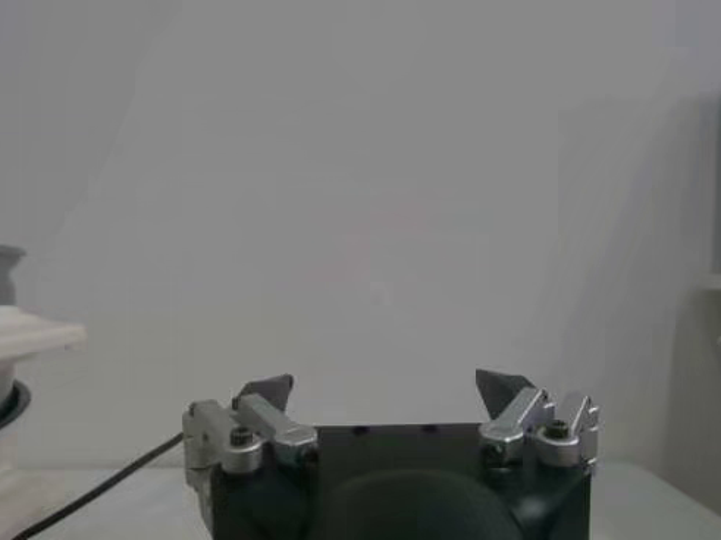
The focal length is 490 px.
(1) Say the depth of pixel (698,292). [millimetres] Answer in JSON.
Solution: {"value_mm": 579}
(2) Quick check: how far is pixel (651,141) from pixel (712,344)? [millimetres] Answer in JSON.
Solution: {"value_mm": 261}
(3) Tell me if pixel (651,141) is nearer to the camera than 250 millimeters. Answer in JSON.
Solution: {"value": false}
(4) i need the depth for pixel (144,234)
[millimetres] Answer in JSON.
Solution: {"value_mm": 532}
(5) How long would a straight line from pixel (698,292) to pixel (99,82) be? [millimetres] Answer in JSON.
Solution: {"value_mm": 737}
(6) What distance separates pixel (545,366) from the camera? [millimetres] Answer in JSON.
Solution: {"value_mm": 563}
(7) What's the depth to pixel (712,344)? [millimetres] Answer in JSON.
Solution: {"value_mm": 580}
